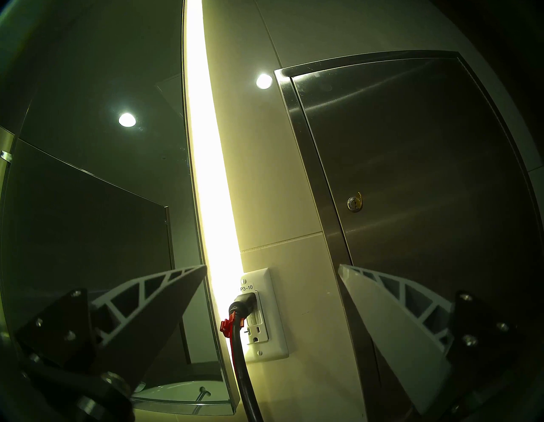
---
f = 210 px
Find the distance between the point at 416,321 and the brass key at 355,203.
245 millimeters
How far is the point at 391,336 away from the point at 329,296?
208 millimeters
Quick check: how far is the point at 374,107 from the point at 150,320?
388 millimeters
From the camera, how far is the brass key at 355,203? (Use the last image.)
287 millimeters
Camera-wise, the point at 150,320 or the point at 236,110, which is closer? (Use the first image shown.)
The point at 150,320
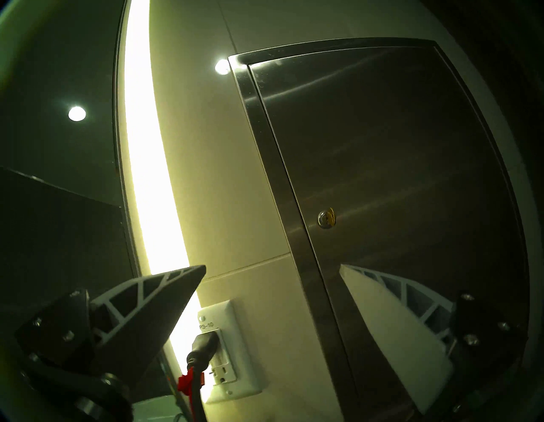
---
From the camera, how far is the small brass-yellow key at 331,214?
254 millimeters
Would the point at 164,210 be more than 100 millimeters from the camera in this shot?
Yes
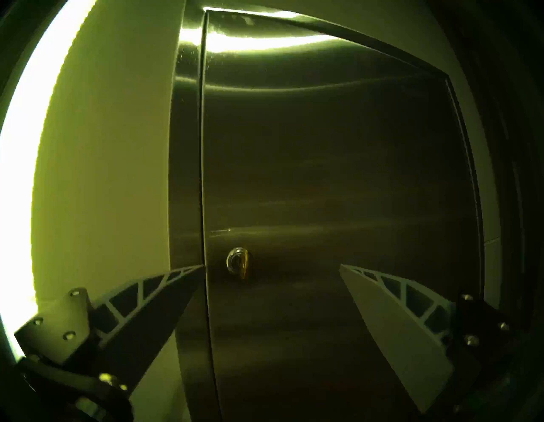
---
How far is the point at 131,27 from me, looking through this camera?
154 millimeters
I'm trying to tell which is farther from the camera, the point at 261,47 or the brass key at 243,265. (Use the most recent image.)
The point at 261,47
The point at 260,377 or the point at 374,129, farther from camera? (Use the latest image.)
The point at 374,129
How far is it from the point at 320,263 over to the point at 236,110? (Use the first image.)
282 millimeters
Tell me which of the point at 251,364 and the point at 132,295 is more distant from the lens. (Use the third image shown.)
The point at 251,364
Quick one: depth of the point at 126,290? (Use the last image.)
72 millimeters
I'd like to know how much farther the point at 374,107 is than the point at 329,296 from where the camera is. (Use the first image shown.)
50 millimeters
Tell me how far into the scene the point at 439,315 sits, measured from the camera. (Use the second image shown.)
61 millimeters
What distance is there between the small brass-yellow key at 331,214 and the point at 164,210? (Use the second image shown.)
207 millimeters
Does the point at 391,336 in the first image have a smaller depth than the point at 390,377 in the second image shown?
Yes
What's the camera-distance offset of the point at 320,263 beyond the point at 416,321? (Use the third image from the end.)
218 millimeters
